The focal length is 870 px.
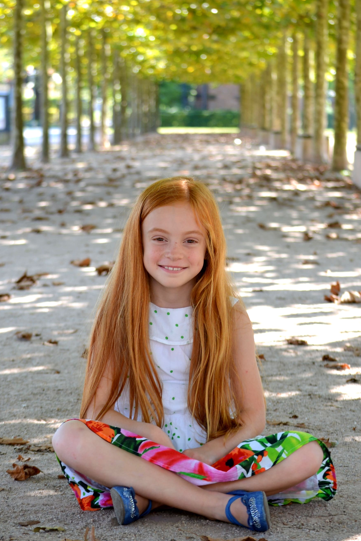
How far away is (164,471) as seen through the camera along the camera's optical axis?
3192 millimetres

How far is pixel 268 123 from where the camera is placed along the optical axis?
43.8 metres

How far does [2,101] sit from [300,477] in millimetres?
43081

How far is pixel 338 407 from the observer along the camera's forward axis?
454 cm

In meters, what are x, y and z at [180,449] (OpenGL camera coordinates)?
(0.00, -0.72, -3.49)

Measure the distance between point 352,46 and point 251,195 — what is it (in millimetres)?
17042

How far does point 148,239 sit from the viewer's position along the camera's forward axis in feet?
11.1

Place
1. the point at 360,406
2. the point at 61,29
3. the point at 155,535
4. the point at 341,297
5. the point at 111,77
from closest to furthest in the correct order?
the point at 155,535 < the point at 360,406 < the point at 341,297 < the point at 61,29 < the point at 111,77

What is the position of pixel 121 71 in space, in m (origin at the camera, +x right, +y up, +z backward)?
(-3.03, 10.25, -44.96)

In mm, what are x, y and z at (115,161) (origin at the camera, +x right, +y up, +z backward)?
(-2036, 3407, -27303)

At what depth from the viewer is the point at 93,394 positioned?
3.39 metres

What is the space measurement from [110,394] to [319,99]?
22.4m

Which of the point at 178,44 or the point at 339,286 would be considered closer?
the point at 339,286

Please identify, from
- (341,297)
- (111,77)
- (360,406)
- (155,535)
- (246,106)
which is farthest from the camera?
(246,106)

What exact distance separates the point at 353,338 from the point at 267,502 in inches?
117

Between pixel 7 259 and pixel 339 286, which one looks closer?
pixel 339 286

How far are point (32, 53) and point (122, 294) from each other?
110 feet

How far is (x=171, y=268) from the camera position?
3.36 m

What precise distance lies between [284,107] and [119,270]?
33.0 meters

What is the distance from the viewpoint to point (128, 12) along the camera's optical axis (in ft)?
97.0

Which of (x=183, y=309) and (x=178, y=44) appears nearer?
(x=183, y=309)

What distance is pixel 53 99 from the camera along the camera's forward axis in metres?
74.0

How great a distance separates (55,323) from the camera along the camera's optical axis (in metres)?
6.50
